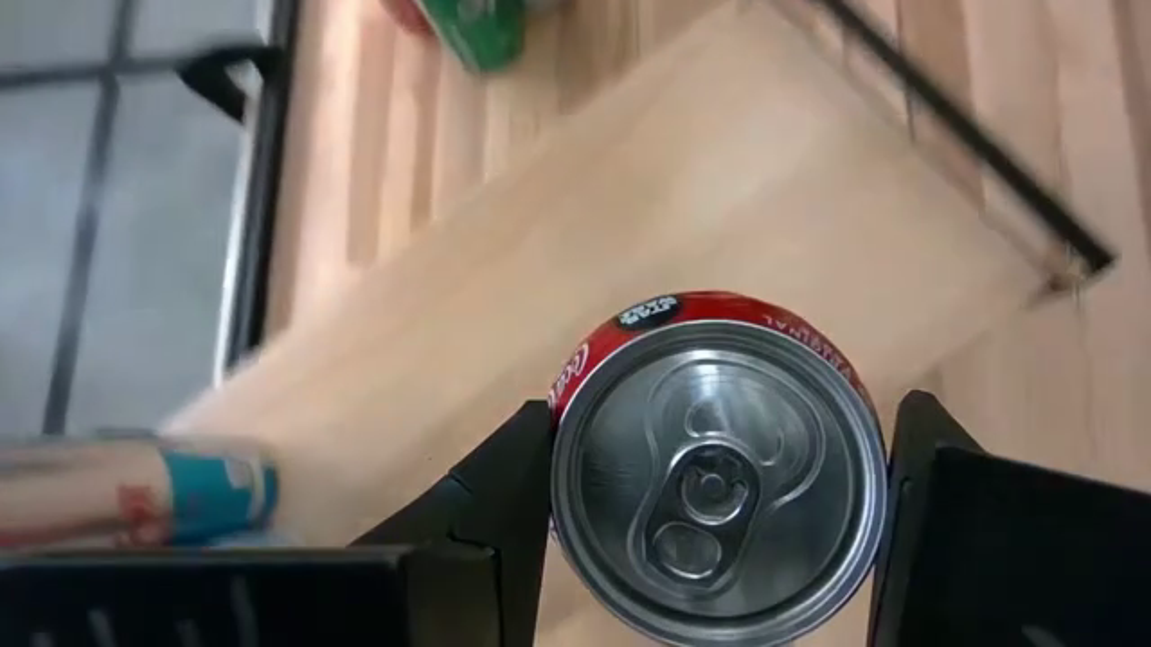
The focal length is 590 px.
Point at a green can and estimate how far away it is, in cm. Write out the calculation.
Position in the image: (497, 44)
Edge pixels: (439, 35), (522, 35)
Apparent size = 522 - 439 = 83 px
True size ~ 6.3 cm
Depth = focal length * true size / apparent size = 590 * 6.3 / 83 = 44.8 cm
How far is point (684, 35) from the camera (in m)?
0.289
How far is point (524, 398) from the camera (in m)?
0.276
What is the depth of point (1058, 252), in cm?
24.0
